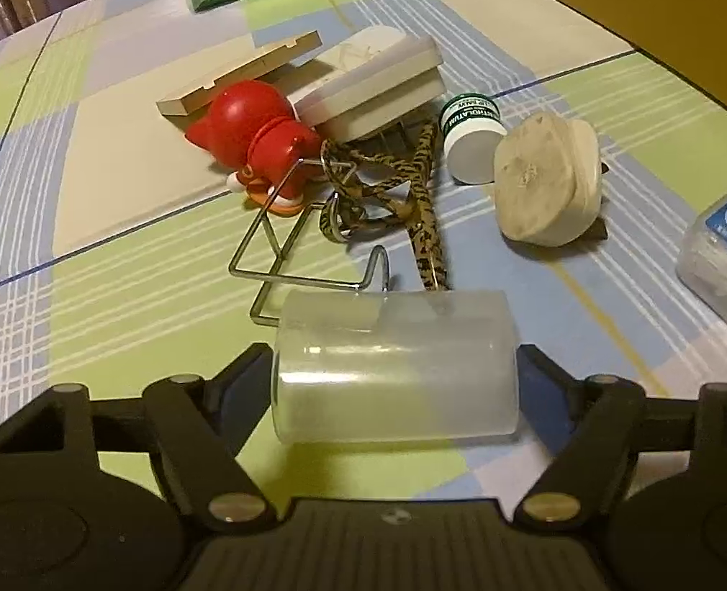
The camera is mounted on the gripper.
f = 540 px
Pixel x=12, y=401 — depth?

20.3 centimeters

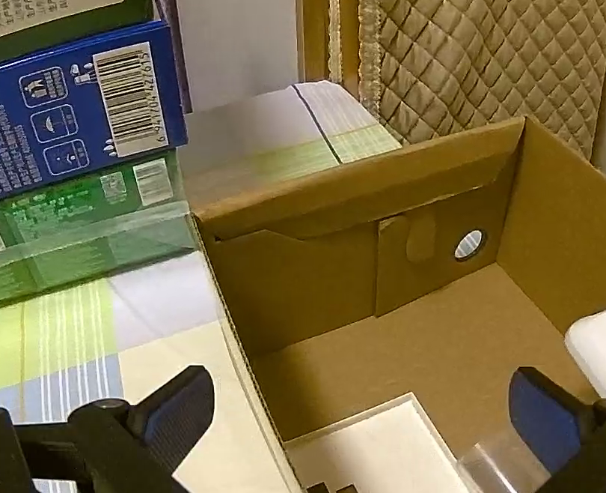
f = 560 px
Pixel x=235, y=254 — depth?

29.2 centimeters

